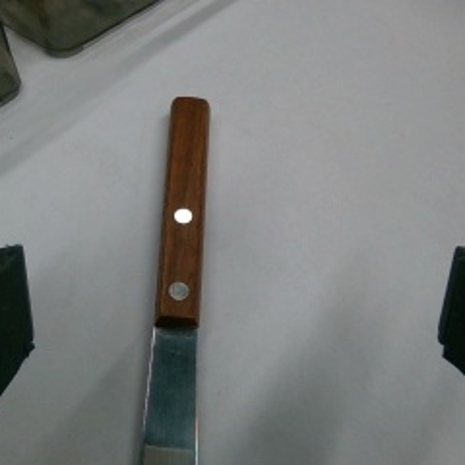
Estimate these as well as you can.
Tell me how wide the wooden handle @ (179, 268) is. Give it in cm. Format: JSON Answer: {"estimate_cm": 1.4}
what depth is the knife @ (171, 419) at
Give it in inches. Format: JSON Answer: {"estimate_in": 4.4}
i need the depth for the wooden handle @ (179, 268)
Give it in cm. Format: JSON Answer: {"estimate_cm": 13.0}
